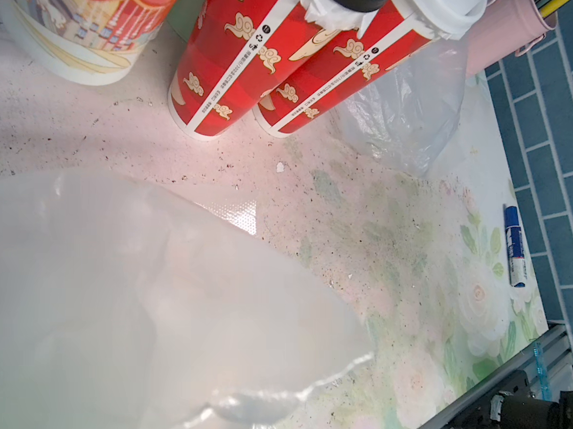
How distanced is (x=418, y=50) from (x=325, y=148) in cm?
15.0

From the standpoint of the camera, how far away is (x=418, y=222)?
0.49 meters

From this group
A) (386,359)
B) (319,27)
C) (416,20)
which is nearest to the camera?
(319,27)

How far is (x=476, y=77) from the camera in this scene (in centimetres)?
70.4

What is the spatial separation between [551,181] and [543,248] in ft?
0.40

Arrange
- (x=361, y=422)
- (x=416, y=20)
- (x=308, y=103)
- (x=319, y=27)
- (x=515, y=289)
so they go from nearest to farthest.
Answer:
(x=319, y=27), (x=416, y=20), (x=308, y=103), (x=361, y=422), (x=515, y=289)

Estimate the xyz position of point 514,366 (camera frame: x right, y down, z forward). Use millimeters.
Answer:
(352, 229, 569)

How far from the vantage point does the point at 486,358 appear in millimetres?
529

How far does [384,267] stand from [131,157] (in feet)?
1.02

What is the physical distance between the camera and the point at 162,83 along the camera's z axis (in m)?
0.29

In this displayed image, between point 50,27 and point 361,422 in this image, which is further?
point 361,422

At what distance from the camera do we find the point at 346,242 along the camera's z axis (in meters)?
0.39

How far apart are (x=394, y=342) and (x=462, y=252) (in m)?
0.21

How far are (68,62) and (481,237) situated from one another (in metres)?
0.61

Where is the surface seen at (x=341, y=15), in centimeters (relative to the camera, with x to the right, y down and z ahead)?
(2.5, -9.1, 18.6)

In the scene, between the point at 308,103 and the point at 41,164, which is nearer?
the point at 41,164

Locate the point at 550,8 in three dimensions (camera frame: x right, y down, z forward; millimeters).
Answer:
(342, -251, 552)

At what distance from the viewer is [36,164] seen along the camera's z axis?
0.21m

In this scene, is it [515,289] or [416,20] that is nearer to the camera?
[416,20]

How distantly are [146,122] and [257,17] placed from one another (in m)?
0.13

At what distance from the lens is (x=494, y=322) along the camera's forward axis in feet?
1.85

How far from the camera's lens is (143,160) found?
0.848ft

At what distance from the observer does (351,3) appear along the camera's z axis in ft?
0.59
